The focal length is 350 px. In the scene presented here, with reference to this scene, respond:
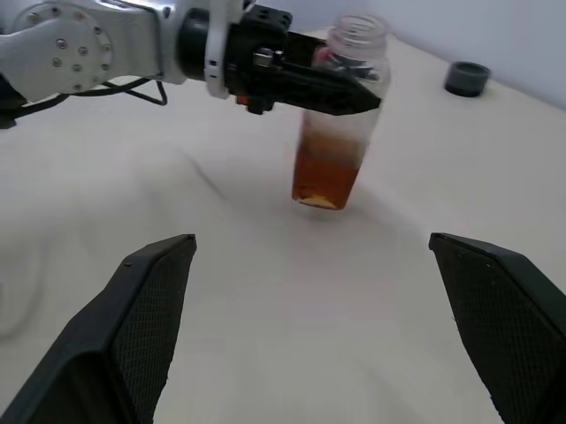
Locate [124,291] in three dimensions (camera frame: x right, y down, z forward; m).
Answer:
(-0.029, 0.015, 0.067)

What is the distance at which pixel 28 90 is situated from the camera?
223 millimetres

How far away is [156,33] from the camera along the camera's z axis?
0.240m

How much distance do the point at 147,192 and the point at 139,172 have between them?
37mm

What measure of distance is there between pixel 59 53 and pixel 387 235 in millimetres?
294

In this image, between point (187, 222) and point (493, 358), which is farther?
point (187, 222)

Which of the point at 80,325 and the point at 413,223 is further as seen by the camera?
the point at 413,223

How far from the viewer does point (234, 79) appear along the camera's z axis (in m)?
0.244

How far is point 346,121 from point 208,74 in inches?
4.07

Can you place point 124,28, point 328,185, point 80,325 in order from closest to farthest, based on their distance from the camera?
point 80,325, point 124,28, point 328,185

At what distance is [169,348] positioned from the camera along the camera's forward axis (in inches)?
3.12

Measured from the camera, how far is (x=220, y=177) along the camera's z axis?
1.266ft

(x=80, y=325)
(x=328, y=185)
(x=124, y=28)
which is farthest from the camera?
(x=328, y=185)

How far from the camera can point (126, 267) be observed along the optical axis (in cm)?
7.4

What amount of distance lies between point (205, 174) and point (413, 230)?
224 millimetres

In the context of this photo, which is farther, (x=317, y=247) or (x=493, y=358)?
(x=317, y=247)

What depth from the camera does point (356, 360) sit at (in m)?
0.241

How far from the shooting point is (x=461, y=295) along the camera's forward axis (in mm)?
88

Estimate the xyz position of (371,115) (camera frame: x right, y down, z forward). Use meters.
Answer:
(0.068, -0.070, 0.253)

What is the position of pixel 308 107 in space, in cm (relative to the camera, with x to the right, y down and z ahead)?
(2.1, -7.3, 24.6)

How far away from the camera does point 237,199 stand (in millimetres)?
361

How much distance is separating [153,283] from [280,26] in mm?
217

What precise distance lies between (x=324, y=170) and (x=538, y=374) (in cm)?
24.4
